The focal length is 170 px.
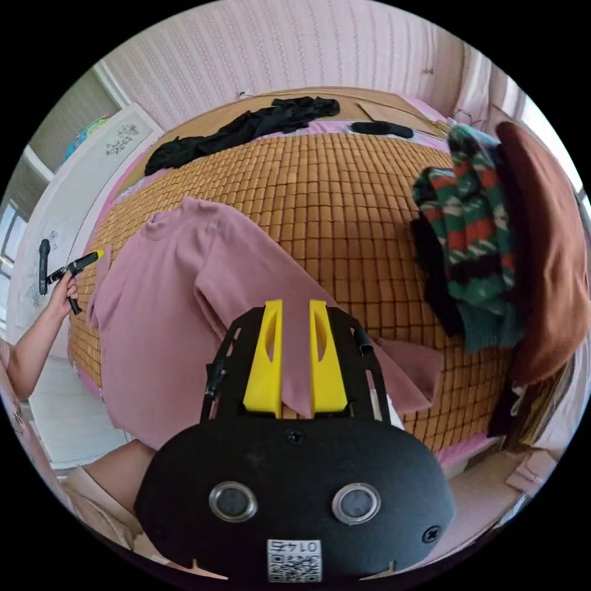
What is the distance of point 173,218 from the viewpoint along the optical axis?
345 millimetres

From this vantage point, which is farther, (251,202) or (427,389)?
(251,202)

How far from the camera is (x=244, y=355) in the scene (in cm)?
7.8

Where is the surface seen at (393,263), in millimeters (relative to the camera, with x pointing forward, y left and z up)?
(269, -168, 66)

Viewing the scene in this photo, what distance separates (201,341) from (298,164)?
46.5 centimetres

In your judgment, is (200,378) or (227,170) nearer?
(200,378)

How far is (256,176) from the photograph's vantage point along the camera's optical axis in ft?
1.204

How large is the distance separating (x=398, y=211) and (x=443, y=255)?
5.68 inches

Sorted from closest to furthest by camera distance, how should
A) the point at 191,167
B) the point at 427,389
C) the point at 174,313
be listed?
the point at 427,389, the point at 174,313, the point at 191,167

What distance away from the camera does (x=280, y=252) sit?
11.37 inches

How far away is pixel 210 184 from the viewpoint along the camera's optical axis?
0.390m

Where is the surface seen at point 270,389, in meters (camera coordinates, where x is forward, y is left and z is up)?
(0.064, 0.011, -0.035)

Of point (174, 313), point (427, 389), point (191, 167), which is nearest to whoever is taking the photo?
point (427, 389)

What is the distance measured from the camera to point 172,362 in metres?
0.275

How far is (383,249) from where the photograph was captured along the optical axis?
27.8 centimetres

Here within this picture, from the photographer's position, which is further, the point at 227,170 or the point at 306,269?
the point at 227,170

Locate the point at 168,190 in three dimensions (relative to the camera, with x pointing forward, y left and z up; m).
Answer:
(0.435, 0.452, 0.392)

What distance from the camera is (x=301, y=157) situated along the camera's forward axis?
0.369 metres

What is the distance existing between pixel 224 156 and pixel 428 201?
1.974ft

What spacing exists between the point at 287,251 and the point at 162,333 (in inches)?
11.98

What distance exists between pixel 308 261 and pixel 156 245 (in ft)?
1.289

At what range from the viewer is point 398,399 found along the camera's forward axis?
0.675ft

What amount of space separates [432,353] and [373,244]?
0.211m
